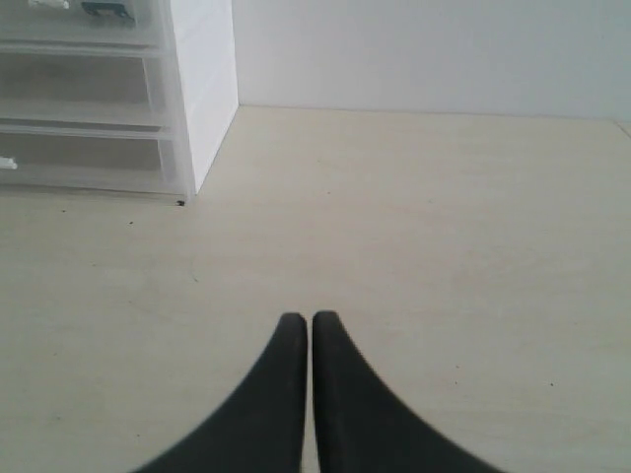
When point x=455, y=240 and point x=327, y=167 are compared by distance to the camera, the closer is point x=455, y=240.
In this image, the depth of the cabinet near x=202, y=88 is roughly 49 cm.
Point x=47, y=64 and the cabinet near x=202, y=88 sit about 13 cm from each other.
Point x=612, y=199 lies at roughly 50 cm from the camera.
Between point x=283, y=18 and point x=47, y=64, the lens is nearest to point x=47, y=64.
Point x=283, y=18 and point x=455, y=240 are 36 cm apart.
